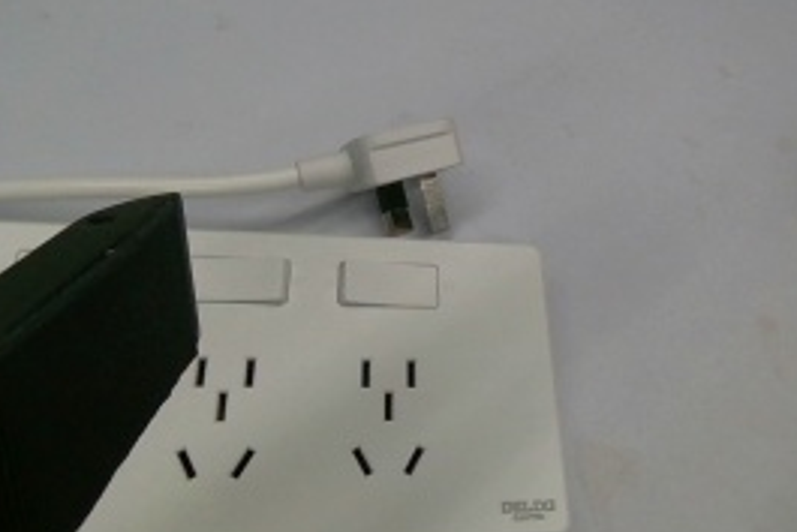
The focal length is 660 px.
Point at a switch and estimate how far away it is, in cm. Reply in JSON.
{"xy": [380, 284], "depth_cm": 19.3}
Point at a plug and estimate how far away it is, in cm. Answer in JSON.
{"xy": [401, 157], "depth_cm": 20.6}
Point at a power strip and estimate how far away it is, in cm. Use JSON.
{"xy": [353, 428], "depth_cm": 17.5}
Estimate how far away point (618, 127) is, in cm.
26.8
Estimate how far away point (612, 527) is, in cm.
19.7
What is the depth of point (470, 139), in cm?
25.1
